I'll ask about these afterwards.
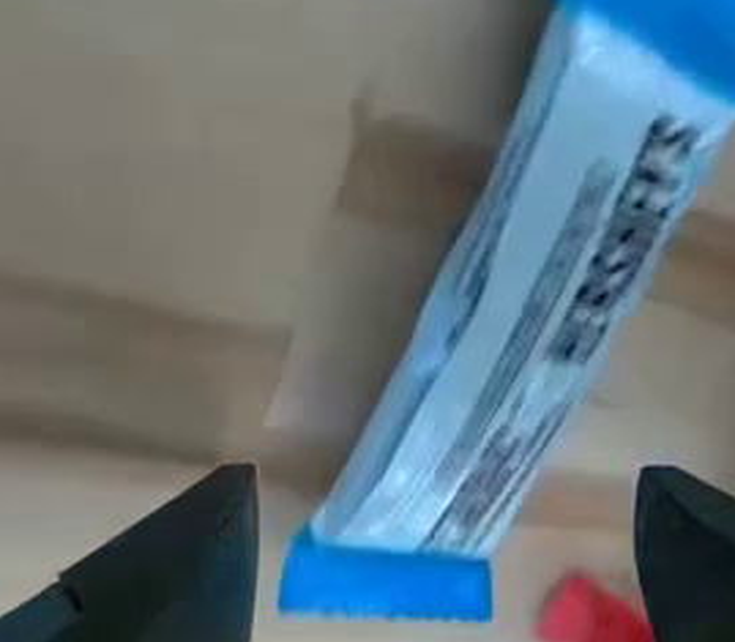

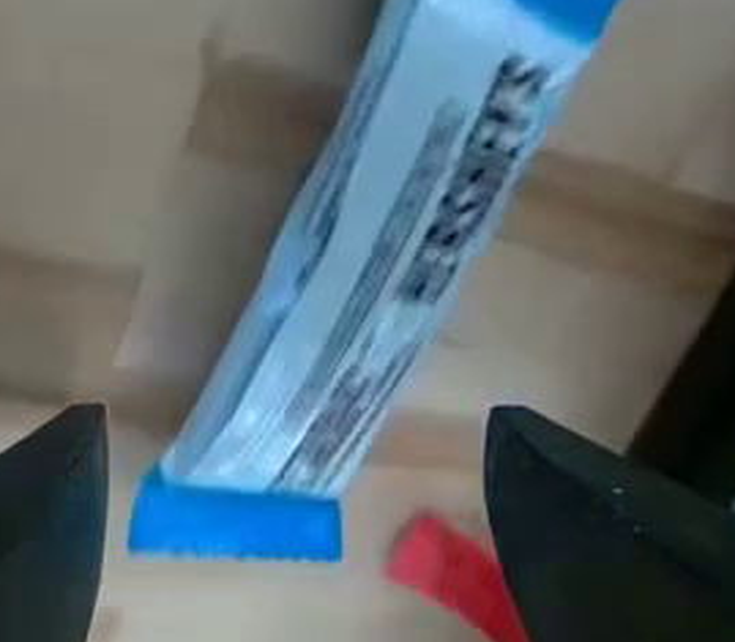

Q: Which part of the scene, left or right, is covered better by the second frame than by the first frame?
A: Right
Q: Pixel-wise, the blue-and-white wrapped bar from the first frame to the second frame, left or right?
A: Left
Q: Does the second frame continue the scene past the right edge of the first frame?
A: Yes
